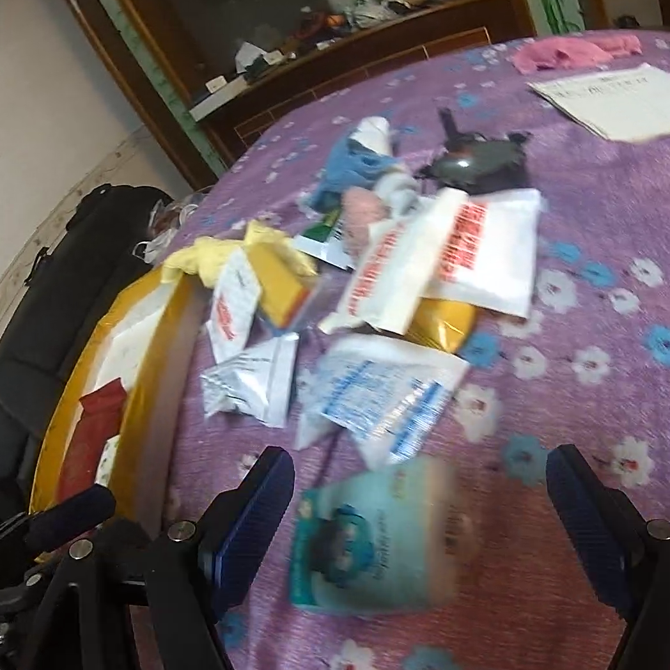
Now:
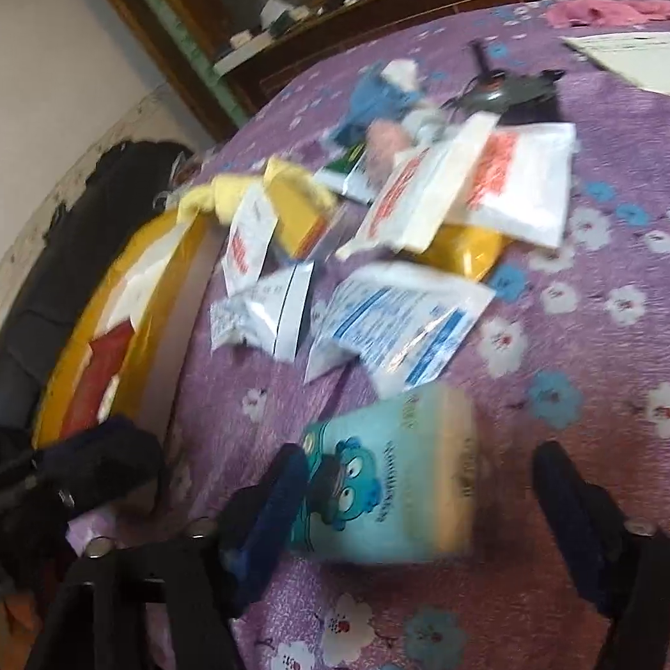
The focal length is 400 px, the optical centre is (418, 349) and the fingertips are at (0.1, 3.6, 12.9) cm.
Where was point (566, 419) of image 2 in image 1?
[538, 477]
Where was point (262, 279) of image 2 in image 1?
[249, 348]
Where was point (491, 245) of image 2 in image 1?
[464, 316]
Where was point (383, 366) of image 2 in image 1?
[370, 437]
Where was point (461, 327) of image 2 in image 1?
[440, 398]
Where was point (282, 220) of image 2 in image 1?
[265, 288]
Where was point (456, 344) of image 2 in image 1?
[436, 414]
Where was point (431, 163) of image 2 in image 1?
[405, 242]
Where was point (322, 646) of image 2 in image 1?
out of view
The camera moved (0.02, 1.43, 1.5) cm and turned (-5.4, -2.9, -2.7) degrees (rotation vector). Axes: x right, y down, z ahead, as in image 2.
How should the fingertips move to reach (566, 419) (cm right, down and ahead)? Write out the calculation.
Match in image 1: (538, 477)
Lens distortion: too large to triangulate
Depth by eye ≈ 13.5 cm
Right of the camera ≈ 5.3 cm
Down from the camera ≈ 2.5 cm
From the fingertips = (right, down, depth) - fingertips = (5.3, 2.5, 13.5) - (0.1, 3.6, 12.9) = (5.2, -1.1, 0.6) cm
Would closing now pinch that exact spot? no
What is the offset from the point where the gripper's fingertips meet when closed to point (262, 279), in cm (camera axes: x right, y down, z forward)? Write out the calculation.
Match in image 1: (249, 348)
Lens distortion: too large to triangulate
Depth by eye ≈ 22.9 cm
Right of the camera ≈ -9.5 cm
Down from the camera ≈ -4.3 cm
From the fingertips = (right, down, depth) - fingertips = (-9.5, -4.3, 22.9) - (0.1, 3.6, 12.9) = (-9.6, -7.9, 10.0) cm
Would closing now pinch that exact spot? no
